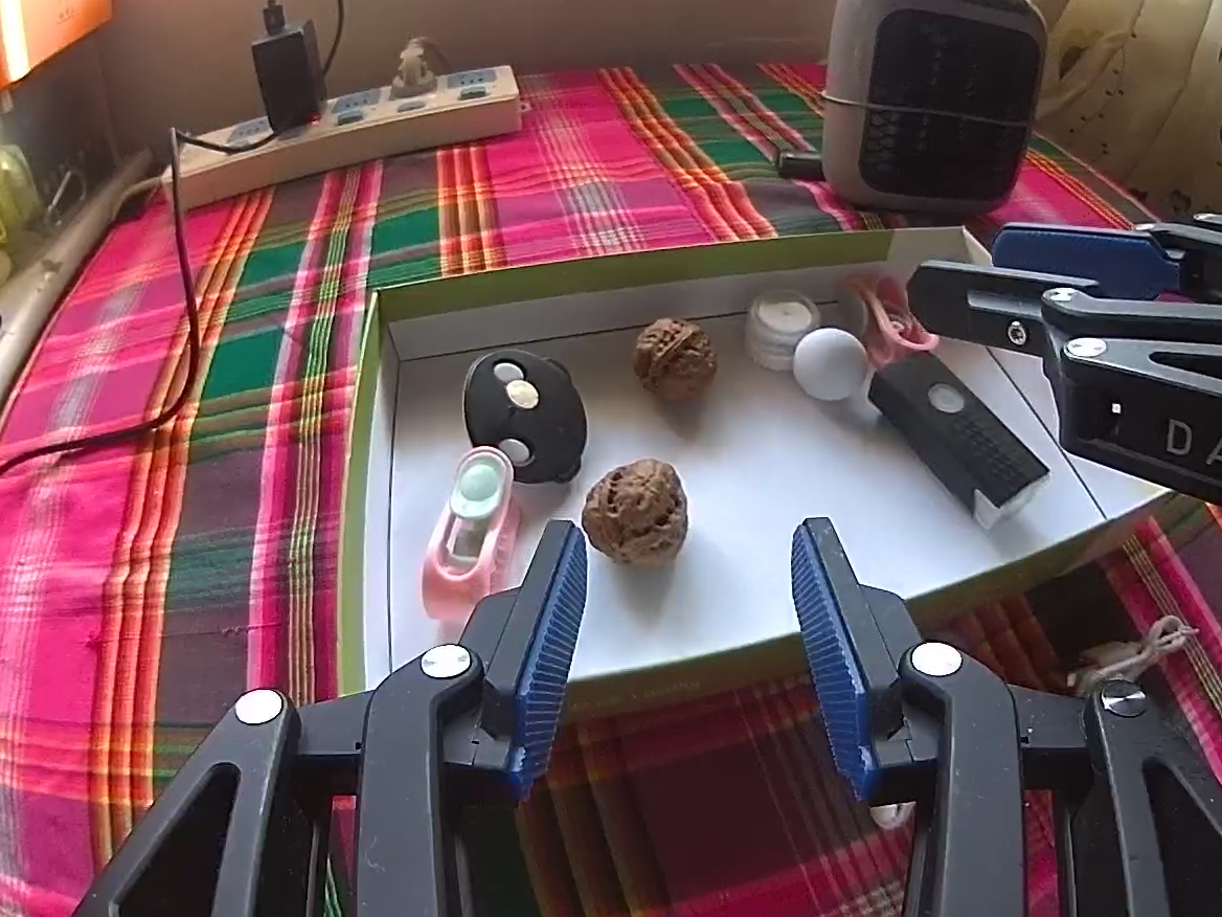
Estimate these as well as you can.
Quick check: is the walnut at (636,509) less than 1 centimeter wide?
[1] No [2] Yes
[1] No

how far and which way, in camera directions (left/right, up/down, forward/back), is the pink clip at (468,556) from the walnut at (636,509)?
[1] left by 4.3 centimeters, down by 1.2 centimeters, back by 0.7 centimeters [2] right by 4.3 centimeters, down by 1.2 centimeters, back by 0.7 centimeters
[1] left by 4.3 centimeters, down by 1.2 centimeters, back by 0.7 centimeters

